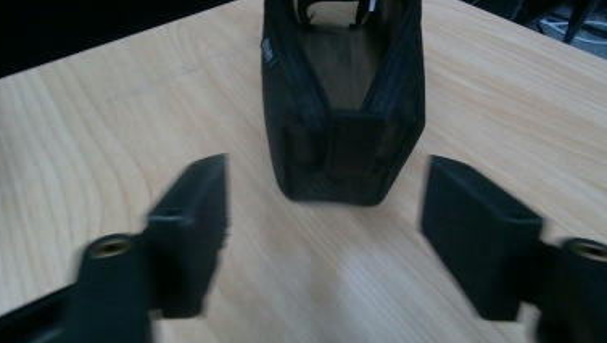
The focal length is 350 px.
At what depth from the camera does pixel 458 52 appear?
29.5 centimetres

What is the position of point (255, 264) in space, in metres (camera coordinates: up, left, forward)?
(-0.045, 0.023, 0.169)

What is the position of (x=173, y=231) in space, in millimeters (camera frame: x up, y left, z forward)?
(-12, 26, 68)

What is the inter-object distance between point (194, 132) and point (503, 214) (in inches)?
7.65

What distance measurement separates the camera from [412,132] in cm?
15.3

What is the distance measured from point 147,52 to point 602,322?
1.040 feet

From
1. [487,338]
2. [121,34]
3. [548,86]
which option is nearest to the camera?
[487,338]

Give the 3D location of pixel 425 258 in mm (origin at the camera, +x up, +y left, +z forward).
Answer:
(-42, -60, 174)

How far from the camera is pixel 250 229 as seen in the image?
181 millimetres

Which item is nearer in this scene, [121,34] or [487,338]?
[487,338]

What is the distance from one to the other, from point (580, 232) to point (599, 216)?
0.060ft

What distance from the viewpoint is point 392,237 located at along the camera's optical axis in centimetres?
18.1

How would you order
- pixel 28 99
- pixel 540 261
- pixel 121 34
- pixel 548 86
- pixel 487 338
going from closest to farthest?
1. pixel 540 261
2. pixel 487 338
3. pixel 28 99
4. pixel 548 86
5. pixel 121 34

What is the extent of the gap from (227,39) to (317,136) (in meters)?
0.206

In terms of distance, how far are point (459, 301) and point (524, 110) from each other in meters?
0.159

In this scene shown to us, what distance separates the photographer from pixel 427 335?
15.1 centimetres

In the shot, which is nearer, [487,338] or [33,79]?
[487,338]

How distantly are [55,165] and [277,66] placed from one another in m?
0.156

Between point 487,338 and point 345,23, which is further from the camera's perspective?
point 345,23

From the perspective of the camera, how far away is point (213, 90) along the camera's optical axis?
0.255m

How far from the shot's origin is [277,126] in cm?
14.9

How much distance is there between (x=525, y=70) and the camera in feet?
0.921

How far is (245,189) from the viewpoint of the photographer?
0.649 ft
